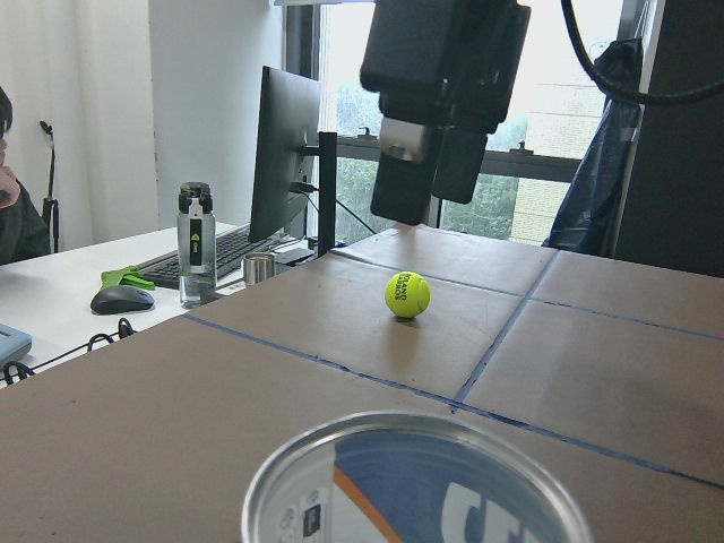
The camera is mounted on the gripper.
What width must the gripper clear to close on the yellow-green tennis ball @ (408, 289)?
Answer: 7 cm wide.
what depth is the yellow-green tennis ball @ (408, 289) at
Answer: Close to 77 cm.
